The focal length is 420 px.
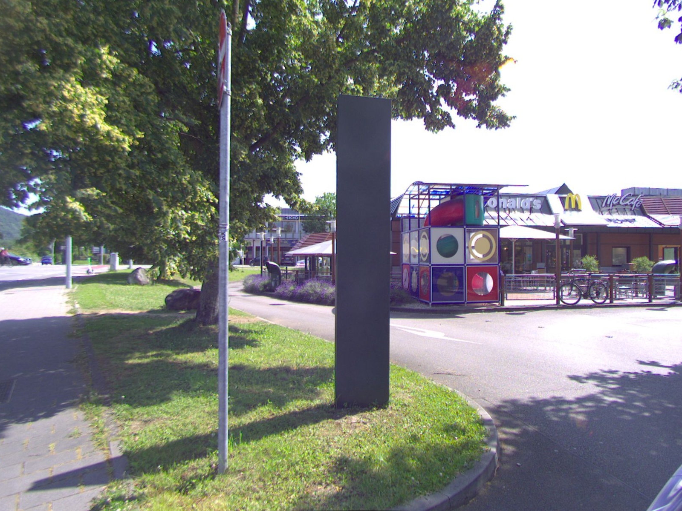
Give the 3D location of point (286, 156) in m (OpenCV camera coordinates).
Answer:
(-0.99, -1.77, 7.87)

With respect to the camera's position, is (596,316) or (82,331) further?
(596,316)

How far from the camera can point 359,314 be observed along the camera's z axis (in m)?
12.2

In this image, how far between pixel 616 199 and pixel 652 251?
4443 millimetres

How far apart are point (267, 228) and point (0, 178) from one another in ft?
23.5

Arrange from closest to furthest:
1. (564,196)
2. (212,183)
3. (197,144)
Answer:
(212,183)
(197,144)
(564,196)

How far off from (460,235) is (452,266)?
103 centimetres

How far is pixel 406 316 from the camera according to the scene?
39.6 ft

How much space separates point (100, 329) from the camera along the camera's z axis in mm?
7470

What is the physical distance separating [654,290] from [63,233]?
16832 millimetres

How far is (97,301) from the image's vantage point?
1184 cm

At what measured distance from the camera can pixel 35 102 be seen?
10.5ft

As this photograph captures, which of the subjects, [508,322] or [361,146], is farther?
[508,322]

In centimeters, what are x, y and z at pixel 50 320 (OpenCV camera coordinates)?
(-594, 127, 899)

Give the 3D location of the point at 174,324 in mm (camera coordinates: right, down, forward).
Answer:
(-2867, 1149, 7497)

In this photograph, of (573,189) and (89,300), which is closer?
(89,300)

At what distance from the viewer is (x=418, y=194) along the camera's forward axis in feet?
48.3

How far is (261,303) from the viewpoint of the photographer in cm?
1566

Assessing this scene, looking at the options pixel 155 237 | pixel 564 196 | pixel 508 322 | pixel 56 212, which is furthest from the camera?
pixel 564 196

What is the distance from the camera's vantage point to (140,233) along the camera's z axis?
4.76m

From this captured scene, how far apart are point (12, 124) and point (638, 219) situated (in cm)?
2931

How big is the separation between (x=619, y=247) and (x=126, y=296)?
94.0 ft

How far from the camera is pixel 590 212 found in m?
24.5
